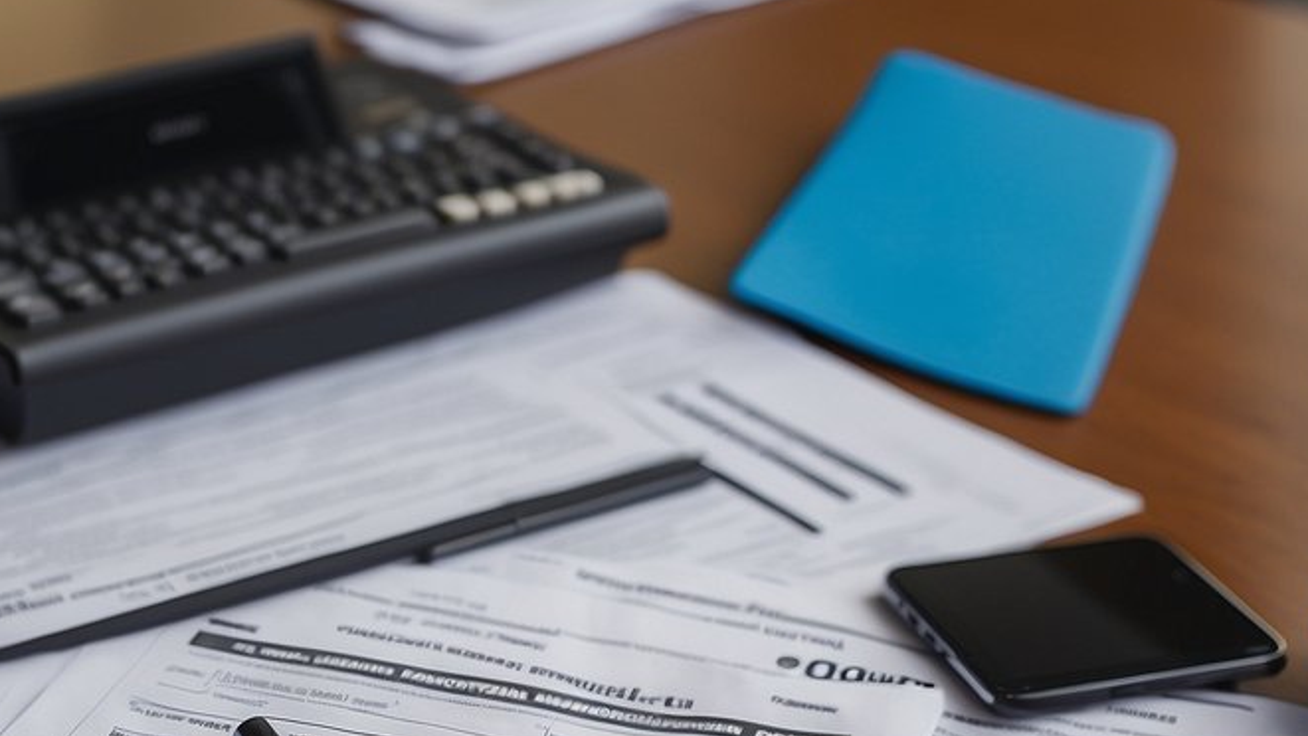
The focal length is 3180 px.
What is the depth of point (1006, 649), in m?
0.682
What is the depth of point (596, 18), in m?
1.011
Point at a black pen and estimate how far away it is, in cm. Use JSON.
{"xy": [384, 551], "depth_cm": 71.6}
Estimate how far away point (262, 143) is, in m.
0.835
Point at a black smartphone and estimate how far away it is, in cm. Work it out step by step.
Location: (1083, 622)
Opposite edges: (899, 612), (1281, 638)
Size in pixels = sqrt((1281 - 899)**2 + (638 - 612)**2) = 383 px
True size ~ 8.3 cm
Depth = focal length * true size / size in pixels = 3180 * 8.3 / 383 = 68.9 cm
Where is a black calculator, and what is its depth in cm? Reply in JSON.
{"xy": [204, 228], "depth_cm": 78.8}
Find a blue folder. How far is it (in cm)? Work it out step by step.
Location: (968, 232)
Opposite edges: (762, 236), (1152, 226)
Size in pixels = sqrt((1152 - 762)**2 + (236 - 226)**2) = 390 px
True size ~ 10.5 cm
Depth = focal length * true size / size in pixels = 3180 * 10.5 / 390 = 85.6 cm
